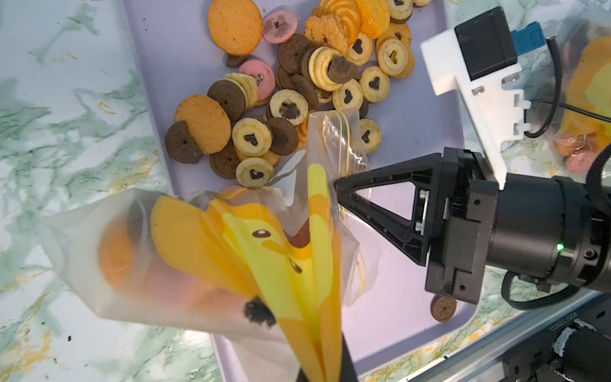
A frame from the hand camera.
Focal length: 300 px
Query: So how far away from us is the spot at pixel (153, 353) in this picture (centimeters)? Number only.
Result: 26.7
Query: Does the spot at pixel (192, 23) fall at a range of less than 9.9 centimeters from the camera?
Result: Nope
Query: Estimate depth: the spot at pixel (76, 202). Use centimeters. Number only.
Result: 23.8
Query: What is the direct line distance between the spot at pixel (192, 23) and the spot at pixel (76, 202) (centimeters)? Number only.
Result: 15.5
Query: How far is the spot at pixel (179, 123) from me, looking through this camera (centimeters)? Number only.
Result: 23.2
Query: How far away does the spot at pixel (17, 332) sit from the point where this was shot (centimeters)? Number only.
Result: 24.2
